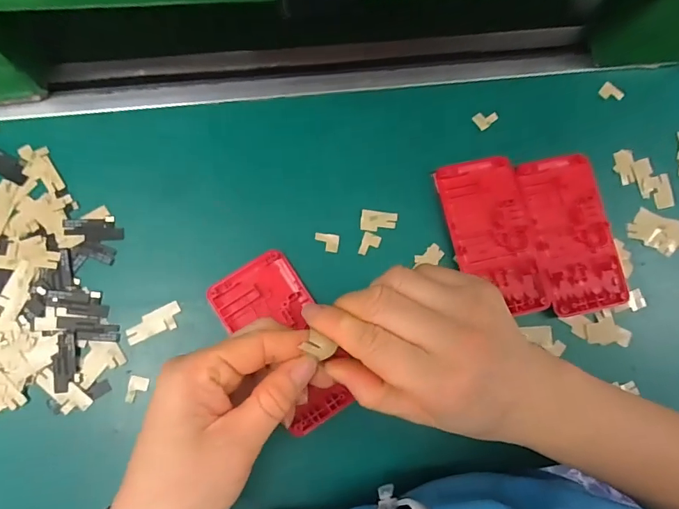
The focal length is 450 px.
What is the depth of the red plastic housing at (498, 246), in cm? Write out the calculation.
Edge pixels: (471, 161), (514, 315)
Real size ≈ 12.1 cm
Size in the image = √((514 − 471)² + (315 − 161)²) = 160 px
Depth = focal length × real size / size in the image = 450 × 12.1 / 160 = 34.0 cm
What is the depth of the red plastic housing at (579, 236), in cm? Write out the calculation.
Edge pixels: (548, 158), (594, 312)
Real size ≈ 12.3 cm
Size in the image = √((594 − 548)² + (312 − 158)²) = 161 px
Depth = focal length × real size / size in the image = 450 × 12.3 / 161 = 34.4 cm
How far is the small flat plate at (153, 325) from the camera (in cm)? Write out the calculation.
Edge pixels: (126, 336), (181, 310)
Real size ≈ 4.3 cm
Size in the image = √((181 − 126)² + (336 − 310)²) = 61 px
Depth = focal length × real size / size in the image = 450 × 4.3 / 61 = 31.7 cm
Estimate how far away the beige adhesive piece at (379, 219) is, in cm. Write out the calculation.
Edge pixels: (360, 219), (396, 224)
Real size ≈ 2.8 cm
Size in the image = √((396 − 360)² + (224 − 219)²) = 36 px
Depth = focal length × real size / size in the image = 450 × 2.8 / 36 = 35.0 cm
